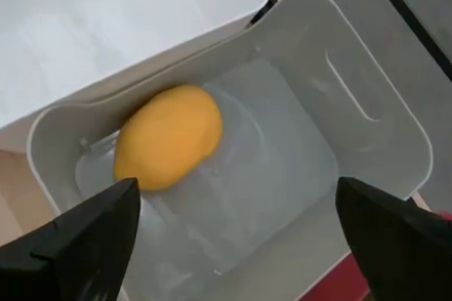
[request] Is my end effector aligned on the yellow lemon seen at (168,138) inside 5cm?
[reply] yes
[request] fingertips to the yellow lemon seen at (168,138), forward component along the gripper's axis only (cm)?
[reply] 8.5cm
